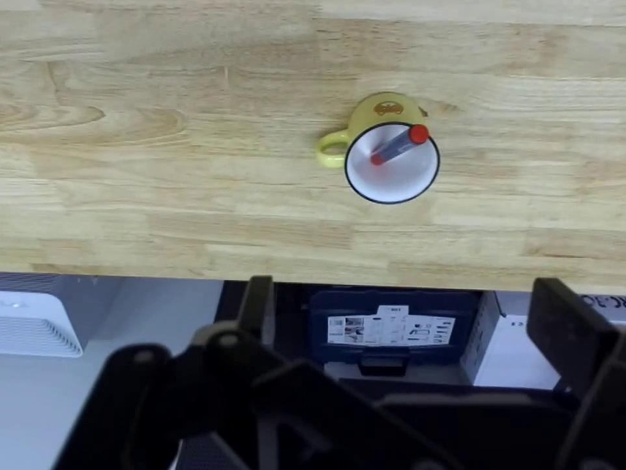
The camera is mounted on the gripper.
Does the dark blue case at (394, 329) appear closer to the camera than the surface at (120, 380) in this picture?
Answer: No
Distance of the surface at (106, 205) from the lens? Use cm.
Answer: That's 65.6 centimetres.
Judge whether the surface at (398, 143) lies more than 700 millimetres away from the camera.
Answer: No
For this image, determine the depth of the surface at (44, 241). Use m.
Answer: Estimated at 0.706 metres.
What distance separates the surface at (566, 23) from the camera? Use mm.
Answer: Estimated at 477 millimetres.
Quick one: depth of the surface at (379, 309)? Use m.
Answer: It's roughly 1.120 metres from the lens.
